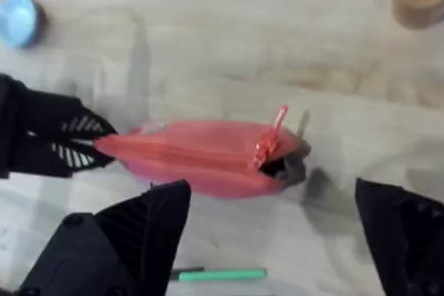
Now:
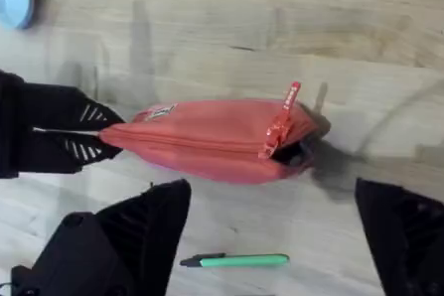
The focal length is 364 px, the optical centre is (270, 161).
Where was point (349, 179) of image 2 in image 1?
[326, 197]
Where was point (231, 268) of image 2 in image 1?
[209, 282]
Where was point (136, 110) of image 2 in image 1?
[129, 127]
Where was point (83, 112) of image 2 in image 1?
[81, 122]
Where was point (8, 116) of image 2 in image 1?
[12, 118]
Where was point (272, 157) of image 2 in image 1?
[260, 169]
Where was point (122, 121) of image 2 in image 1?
[117, 133]
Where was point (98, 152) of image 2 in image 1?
[90, 160]
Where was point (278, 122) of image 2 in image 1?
[266, 139]
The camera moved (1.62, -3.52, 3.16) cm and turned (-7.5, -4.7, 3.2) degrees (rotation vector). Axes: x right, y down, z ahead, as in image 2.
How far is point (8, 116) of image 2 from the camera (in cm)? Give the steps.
Same point in image 1: (12, 118)
Lens distortion: small
Corrected for the turn = (12, 118) rotated by (7.5, 4.7, -3.2) degrees = (47, 86)
Shift in x = 47 - 8 = 39 px
Pixels from centre = 47 - 270 = -223 px
Depth = (focal length * move right - pixels from centre * move ahead) / shift = (364 * 1.62 - (-223) * 3.16) / 39 = (589.68 - (-704.68)) / 39 = 1294.36 / 39 = 33.2 cm
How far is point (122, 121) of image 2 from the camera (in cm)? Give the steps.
Same point in image 1: (117, 133)
Lens distortion: small
Corrected for the turn = (117, 133) rotated by (7.5, 4.7, -3.2) degrees = (146, 94)
Shift in y = 94 - 121 = -27 px
Pixels from centre = 94 - 161 = -67 px
Depth = (focal length * move down - pixels from centre * move ahead) / shift = (364 * (-3.52) - (-67) * 3.16) / (-27) = (-1281.28 - (-211.72)) / (-27) = -1069.56 / (-27) = 39.6 cm
